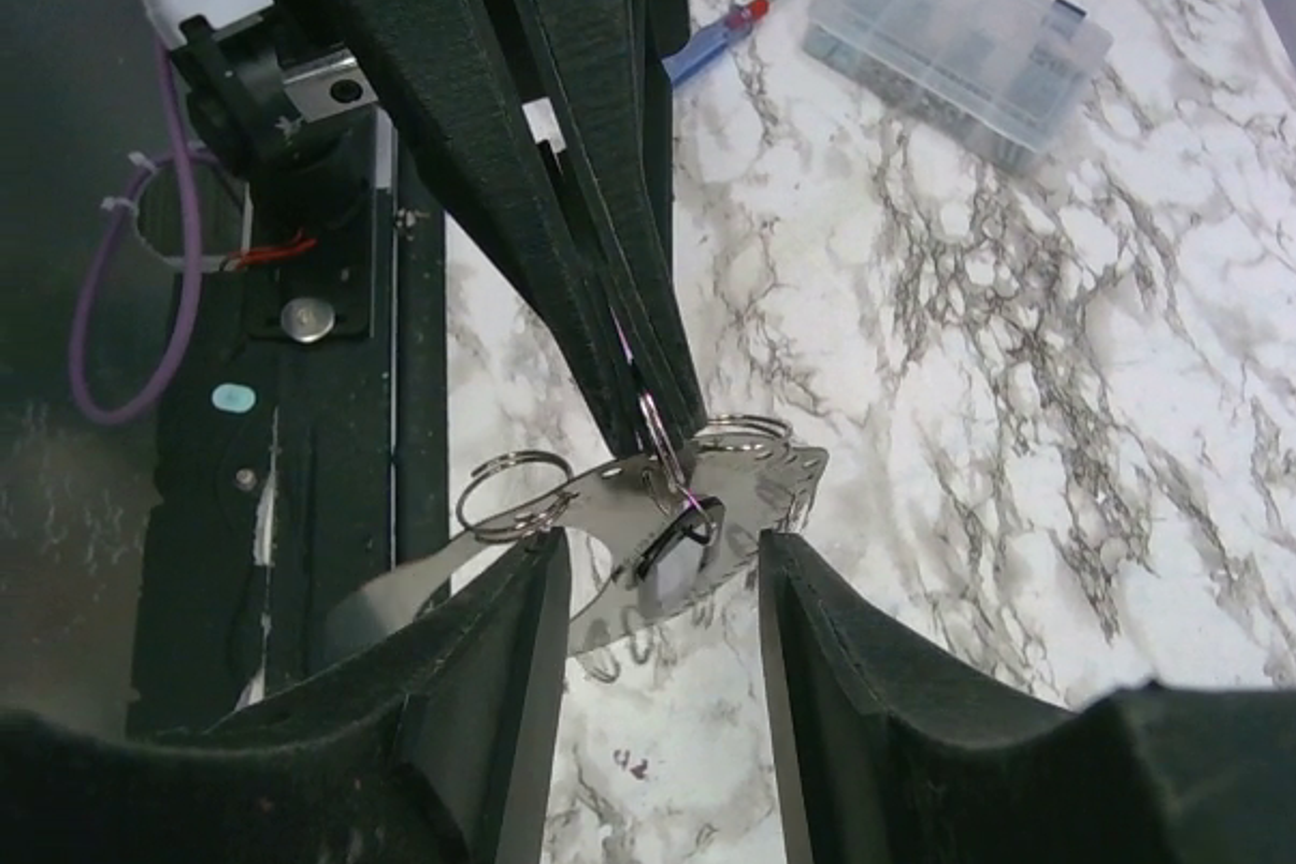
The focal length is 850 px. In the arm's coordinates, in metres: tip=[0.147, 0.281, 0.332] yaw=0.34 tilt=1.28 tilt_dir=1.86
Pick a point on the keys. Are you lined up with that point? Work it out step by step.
Keys: pixel (605, 508)
Where the gripper would land if it went straight down: (660, 555)
Error right in the image: about -0.011 m
Error up in the image: about 0.008 m
Image right, in the arm's axes = (cos(yaw), sin(yaw)) = (cos(0.34), sin(0.34)) = (0.943, 0.333)
Image up, in the arm's axes = (-sin(yaw), cos(yaw)) = (-0.333, 0.943)
Move = error right * image right + error up * image up = -0.011 * (0.943, 0.333) + 0.008 * (-0.333, 0.943) = (-0.013, 0.004) m
New position = tip + move = (0.147, 0.281) + (-0.013, 0.004) = (0.134, 0.285) m
Distance to move = sqrt((-0.013)^2 + 0.004^2) = 0.014 m
Lined up (within 0.02 m)? 0.014 < 0.02, so yes
